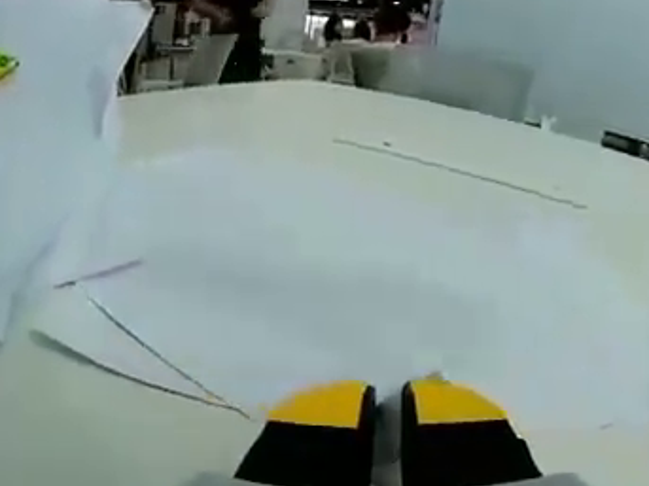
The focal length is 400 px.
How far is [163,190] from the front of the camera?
276 mm

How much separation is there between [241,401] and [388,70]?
45.64 inches

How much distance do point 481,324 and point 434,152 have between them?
332mm

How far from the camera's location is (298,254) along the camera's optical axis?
216mm

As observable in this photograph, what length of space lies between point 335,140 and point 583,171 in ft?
1.186

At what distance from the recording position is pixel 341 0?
4.366m

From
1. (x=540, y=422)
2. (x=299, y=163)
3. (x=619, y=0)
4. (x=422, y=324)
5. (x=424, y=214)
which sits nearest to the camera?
(x=540, y=422)

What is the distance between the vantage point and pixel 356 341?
157mm

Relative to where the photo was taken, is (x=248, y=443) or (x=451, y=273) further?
(x=451, y=273)

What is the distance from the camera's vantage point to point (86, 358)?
12.9 cm

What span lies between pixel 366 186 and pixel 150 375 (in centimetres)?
23.6

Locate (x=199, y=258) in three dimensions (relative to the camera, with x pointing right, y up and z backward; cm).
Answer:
(-6.5, -0.9, -20.1)

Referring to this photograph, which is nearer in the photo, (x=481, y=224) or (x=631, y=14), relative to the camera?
(x=481, y=224)

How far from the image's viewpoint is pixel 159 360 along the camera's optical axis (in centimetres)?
13.5

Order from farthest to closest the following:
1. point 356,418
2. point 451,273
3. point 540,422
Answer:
1. point 451,273
2. point 540,422
3. point 356,418

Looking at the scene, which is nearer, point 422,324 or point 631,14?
point 422,324

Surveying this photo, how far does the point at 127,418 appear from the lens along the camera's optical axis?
0.361ft

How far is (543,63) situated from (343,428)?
1270 millimetres

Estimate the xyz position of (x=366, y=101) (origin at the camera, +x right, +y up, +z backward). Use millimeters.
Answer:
(86, 310, -833)

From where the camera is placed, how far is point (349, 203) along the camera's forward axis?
0.286 m

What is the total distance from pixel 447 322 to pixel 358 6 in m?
5.092

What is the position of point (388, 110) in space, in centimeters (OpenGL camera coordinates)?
(12.2, 25.7, -74.0)

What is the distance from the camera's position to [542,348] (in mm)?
154
